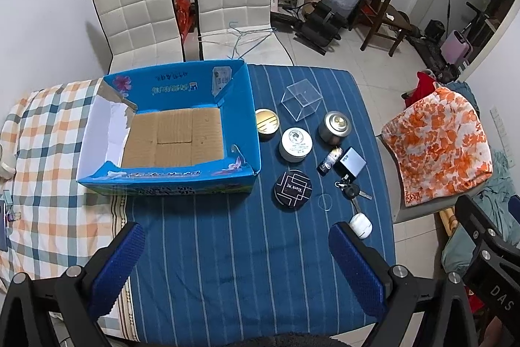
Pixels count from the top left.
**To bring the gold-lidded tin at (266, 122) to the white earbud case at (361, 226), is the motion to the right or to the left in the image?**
right

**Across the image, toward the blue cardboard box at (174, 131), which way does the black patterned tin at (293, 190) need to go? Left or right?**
left

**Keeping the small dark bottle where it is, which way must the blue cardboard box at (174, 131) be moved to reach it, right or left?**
right

